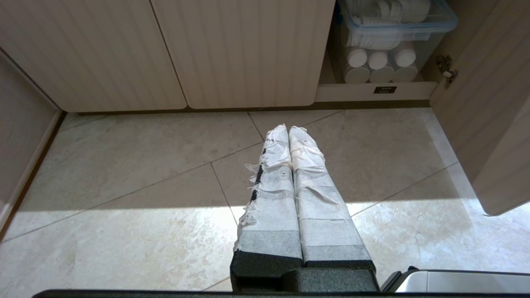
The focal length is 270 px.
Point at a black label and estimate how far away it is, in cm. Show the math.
Position in the image: (387, 90)
Opposite edges: (374, 89), (396, 89)
Size in pixels = 396 - 374 = 22 px
True size ≈ 7.2 cm
Distance from the camera = focal length · true size / size in pixels = 270 · 7.2 / 22 = 88.4 cm
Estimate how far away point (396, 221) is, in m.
0.763
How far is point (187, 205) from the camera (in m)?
0.797
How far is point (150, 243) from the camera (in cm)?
73.8
